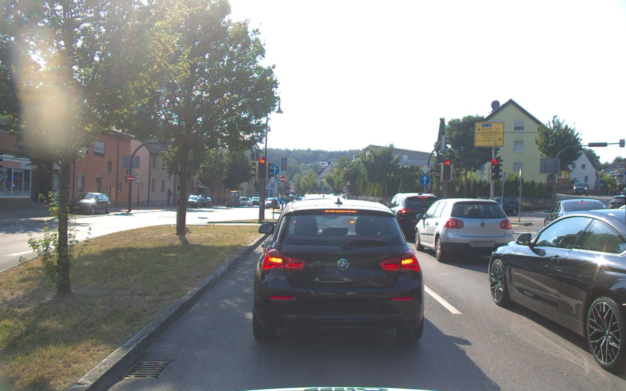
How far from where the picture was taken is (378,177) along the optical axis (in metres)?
61.8

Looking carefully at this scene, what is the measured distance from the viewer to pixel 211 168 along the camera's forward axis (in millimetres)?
75592

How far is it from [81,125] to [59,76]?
1277 mm

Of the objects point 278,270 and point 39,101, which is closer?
point 278,270

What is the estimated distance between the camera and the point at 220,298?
25.2 ft

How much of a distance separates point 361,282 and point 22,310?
4.17 meters

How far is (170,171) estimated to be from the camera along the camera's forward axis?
61374mm

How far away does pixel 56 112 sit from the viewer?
239 inches

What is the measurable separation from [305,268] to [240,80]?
1142cm

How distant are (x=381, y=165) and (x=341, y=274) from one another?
56.9 m

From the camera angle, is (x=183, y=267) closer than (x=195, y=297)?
No

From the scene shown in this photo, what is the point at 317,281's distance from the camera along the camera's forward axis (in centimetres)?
481

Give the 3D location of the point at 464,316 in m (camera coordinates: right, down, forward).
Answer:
(1.90, 1.53, 6.83)

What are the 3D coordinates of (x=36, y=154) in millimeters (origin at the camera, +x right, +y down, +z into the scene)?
(-16435, -2100, 30706)

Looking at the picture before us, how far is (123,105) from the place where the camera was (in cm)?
662

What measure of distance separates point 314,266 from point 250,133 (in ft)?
39.7

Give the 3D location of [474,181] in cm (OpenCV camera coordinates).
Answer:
(1693, -116, 5707)

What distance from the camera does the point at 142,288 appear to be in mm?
7577

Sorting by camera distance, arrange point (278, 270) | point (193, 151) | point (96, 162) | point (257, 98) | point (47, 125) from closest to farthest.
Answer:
point (278, 270), point (47, 125), point (193, 151), point (257, 98), point (96, 162)

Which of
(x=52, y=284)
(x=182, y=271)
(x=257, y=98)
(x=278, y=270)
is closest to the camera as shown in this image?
(x=278, y=270)

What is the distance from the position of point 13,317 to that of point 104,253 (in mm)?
6841

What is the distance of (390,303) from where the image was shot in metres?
4.92

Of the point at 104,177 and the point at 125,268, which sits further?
the point at 104,177
